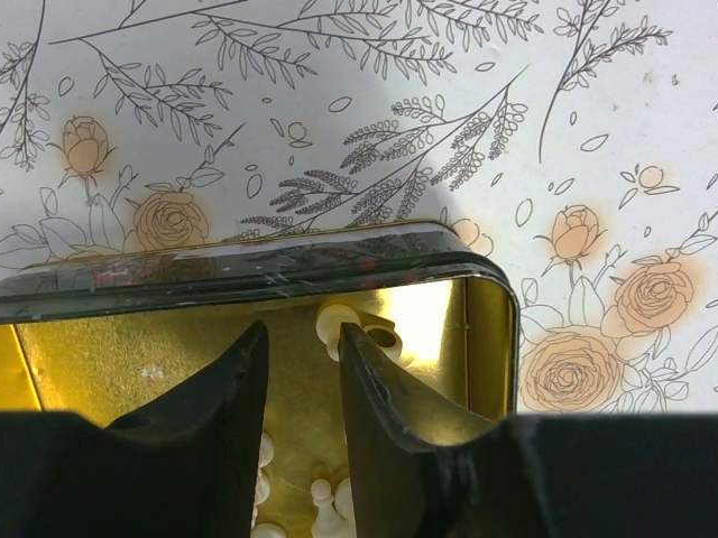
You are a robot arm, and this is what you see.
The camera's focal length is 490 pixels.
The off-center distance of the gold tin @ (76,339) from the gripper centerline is 8.7 cm to the left.
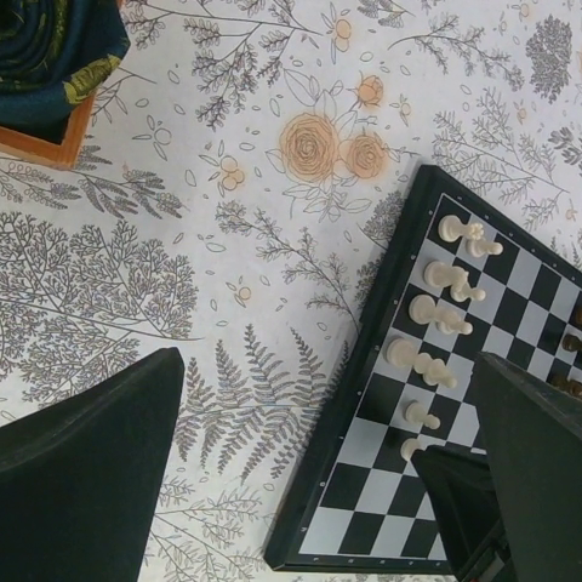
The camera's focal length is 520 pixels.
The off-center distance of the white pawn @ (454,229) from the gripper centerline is 8.0 cm to the right.
